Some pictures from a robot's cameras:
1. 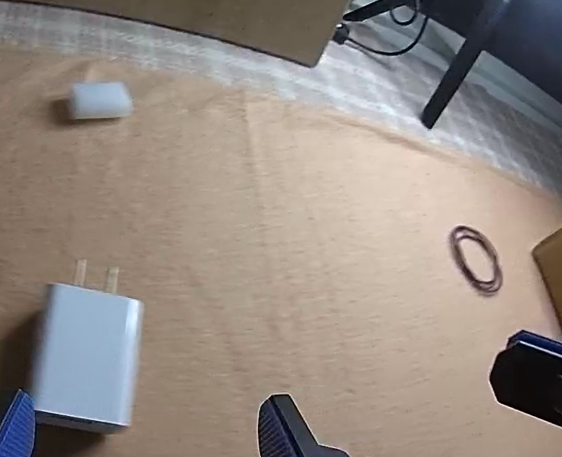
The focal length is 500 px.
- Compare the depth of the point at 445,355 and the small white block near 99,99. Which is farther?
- The more distant is the point at 445,355.
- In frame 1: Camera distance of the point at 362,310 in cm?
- The depth is 25.4 cm.
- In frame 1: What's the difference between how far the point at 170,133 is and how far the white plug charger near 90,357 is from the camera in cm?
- The point at 170,133 is farther by 10.3 cm.
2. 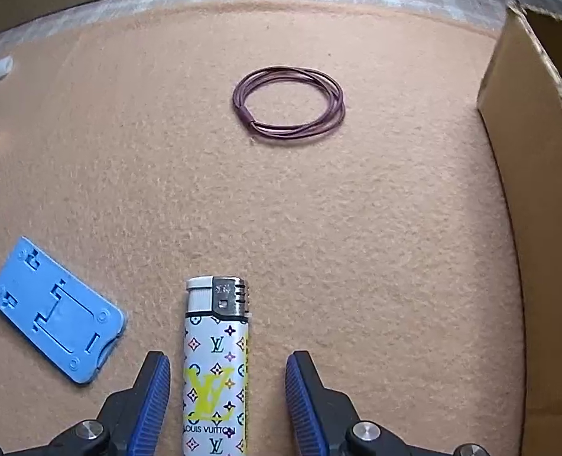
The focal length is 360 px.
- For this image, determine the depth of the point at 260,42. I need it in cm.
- The depth is 19.9 cm.
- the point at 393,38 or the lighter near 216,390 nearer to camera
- Pretty sure it's the lighter near 216,390.
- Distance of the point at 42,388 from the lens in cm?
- Somewhere near 12.3 cm.
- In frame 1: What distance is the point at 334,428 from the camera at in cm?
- 20.9 cm.
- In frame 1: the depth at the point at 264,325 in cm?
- Depth: 21.8 cm.
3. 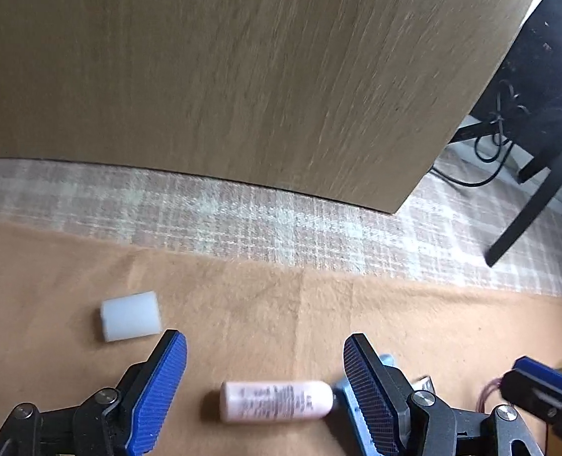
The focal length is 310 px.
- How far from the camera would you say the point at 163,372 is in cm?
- Roughly 8.7 cm from the viewpoint.
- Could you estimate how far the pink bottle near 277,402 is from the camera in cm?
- 12.4 cm, roughly.
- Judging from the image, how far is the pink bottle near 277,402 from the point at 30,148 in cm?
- About 20.6 cm, straight-line.
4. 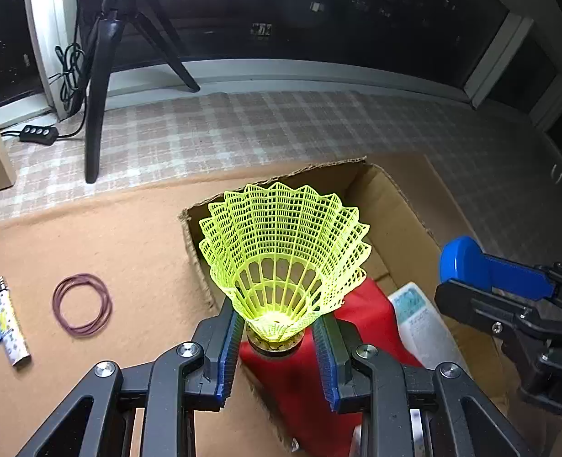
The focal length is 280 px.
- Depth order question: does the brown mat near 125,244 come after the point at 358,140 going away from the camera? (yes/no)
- No.
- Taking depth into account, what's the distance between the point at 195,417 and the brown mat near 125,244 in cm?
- About 14.8 cm apart.
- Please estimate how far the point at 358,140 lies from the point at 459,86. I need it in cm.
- Looks like 51.8 cm.
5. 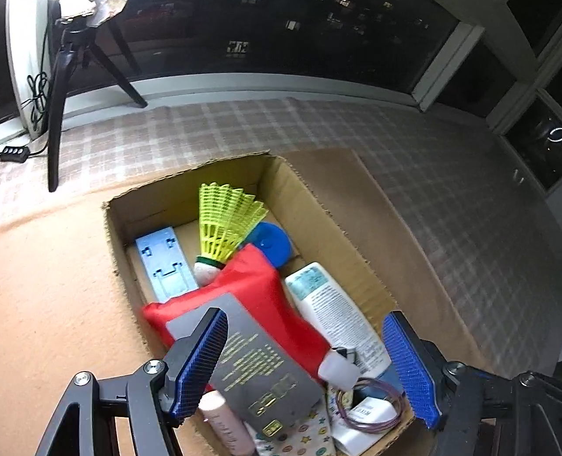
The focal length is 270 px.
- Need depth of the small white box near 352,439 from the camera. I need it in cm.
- Its depth is about 13.5 cm.
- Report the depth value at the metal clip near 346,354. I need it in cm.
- 18.2 cm, roughly.
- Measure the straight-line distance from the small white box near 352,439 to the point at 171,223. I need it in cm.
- Just about 23.3 cm.
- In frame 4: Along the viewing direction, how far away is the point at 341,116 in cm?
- Somewhere near 37.6 cm.
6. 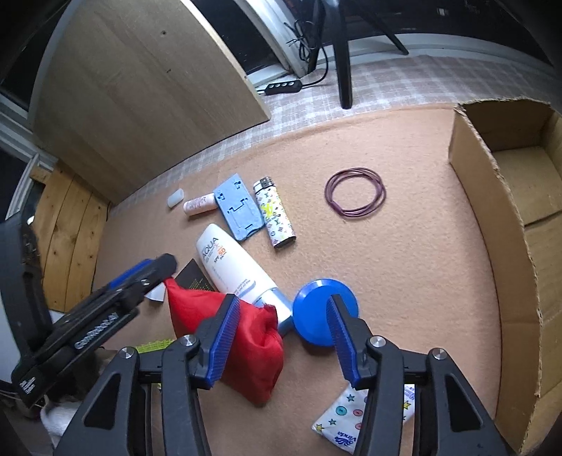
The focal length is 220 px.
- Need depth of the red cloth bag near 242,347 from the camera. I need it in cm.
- It's roughly 11.3 cm from the lens.
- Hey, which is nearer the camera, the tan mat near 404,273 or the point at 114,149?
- Pretty sure it's the tan mat near 404,273.
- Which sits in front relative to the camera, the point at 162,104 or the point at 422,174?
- That's the point at 422,174.
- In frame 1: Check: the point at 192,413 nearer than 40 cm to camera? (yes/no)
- Yes.
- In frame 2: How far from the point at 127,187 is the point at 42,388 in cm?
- Best guess: 10.2 cm.
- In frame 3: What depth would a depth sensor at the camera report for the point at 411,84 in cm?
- It's roughly 12.8 cm from the lens.
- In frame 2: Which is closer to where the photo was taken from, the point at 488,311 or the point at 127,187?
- The closer one is the point at 488,311.
